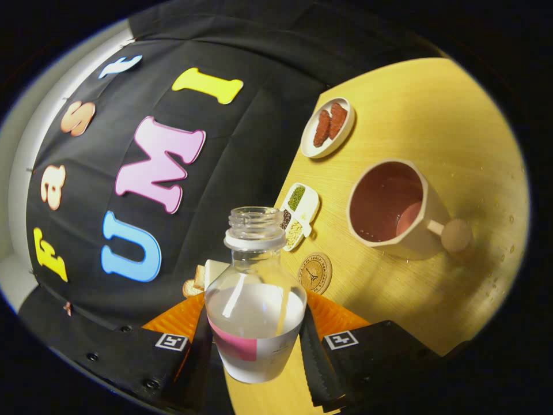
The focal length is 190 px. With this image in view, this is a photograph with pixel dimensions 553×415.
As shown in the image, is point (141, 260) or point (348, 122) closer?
point (348, 122)

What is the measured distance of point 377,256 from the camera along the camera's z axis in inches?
8.45

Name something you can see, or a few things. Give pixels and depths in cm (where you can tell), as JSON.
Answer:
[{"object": "round cork coaster", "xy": [315, 272], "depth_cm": 31.6}, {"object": "cream cup", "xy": [397, 210], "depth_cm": 18.7}, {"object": "wooden table", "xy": [449, 115]}, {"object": "small white plate", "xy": [328, 127], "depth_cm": 47.0}, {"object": "clear plastic bottle", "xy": [253, 305]}]

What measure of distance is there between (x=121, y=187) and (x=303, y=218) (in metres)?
0.659

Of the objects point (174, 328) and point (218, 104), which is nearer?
point (174, 328)

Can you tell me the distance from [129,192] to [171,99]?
0.456 metres

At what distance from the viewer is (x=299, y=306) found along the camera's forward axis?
92 millimetres

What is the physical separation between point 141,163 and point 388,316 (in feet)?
2.635

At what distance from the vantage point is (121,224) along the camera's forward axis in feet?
1.786

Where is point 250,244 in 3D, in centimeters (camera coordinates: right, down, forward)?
(-1.3, 2.1, 9.1)

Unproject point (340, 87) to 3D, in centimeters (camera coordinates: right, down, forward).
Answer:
(23.1, -47.0, 49.1)

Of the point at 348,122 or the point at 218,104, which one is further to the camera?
the point at 218,104

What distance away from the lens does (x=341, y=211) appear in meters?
0.331

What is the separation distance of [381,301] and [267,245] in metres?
0.183

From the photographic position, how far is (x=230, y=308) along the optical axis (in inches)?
3.33

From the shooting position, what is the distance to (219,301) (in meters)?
0.089

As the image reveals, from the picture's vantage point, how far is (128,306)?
1.831 feet

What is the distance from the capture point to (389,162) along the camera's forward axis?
14.3 centimetres
